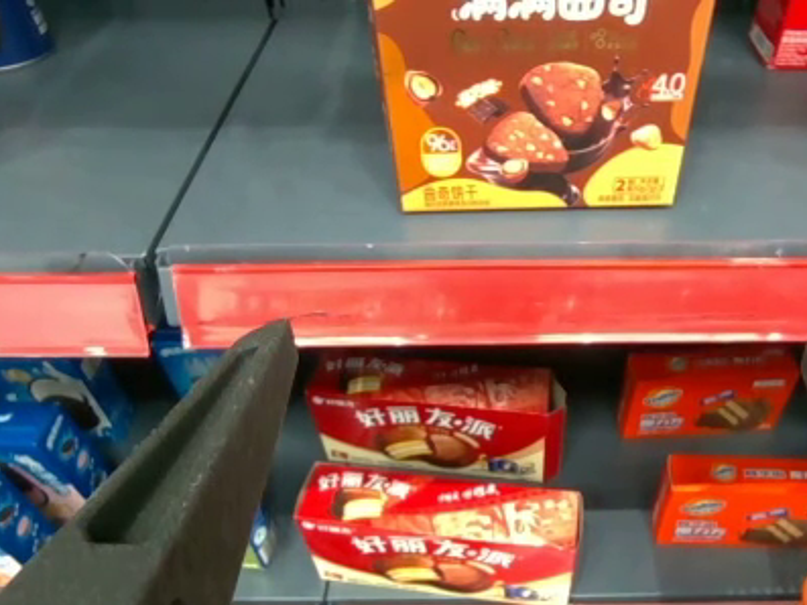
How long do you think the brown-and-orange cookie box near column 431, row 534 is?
roughly 0.22 meters

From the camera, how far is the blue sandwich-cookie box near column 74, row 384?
roughly 0.59 meters

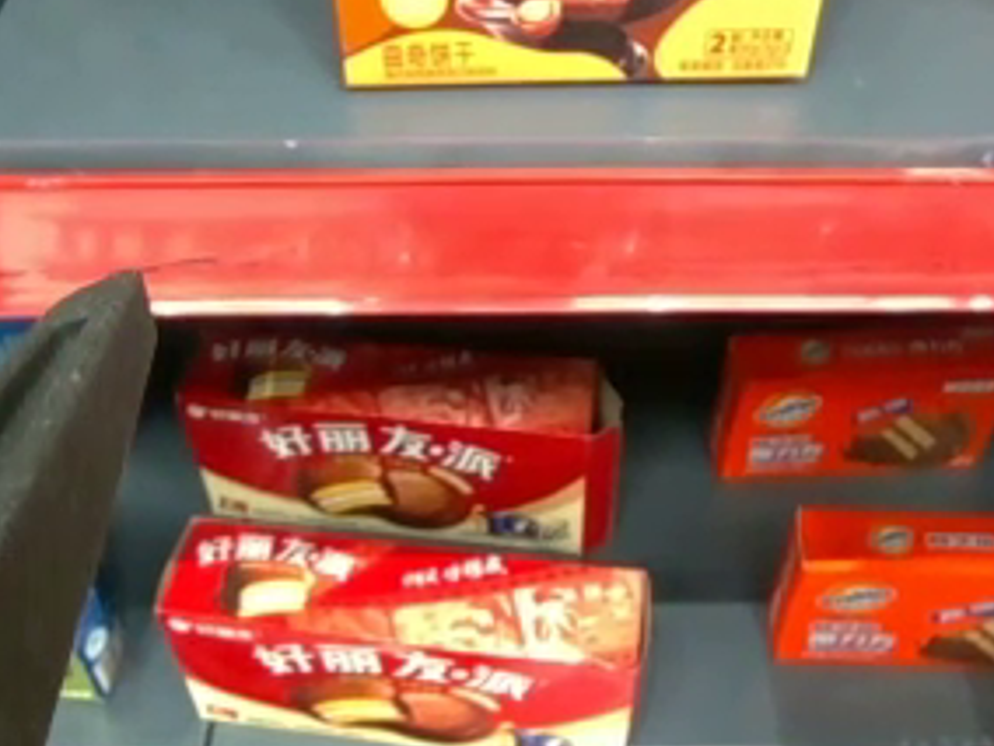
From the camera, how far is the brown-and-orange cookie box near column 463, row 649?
roughly 0.51 meters

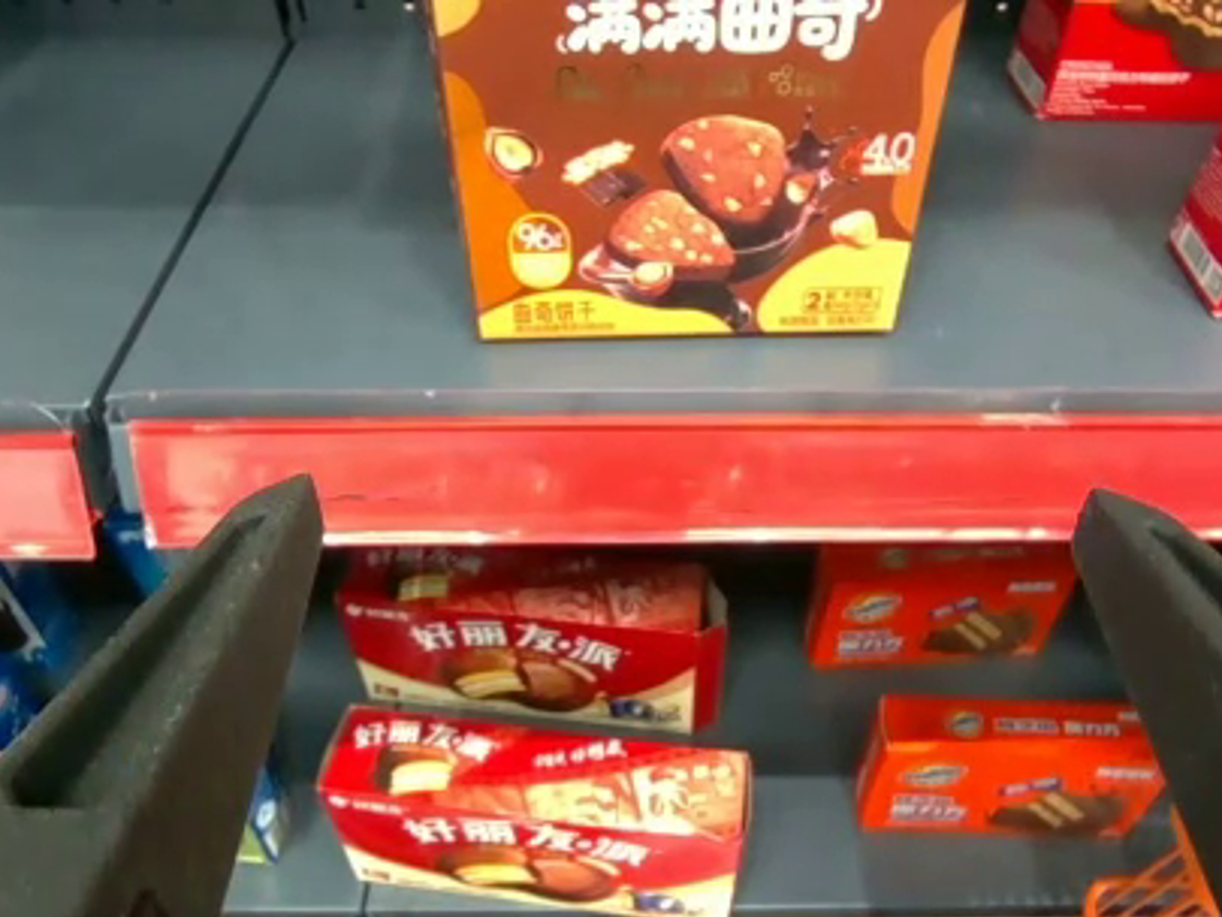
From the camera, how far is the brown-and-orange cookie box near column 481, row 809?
roughly 0.50 meters

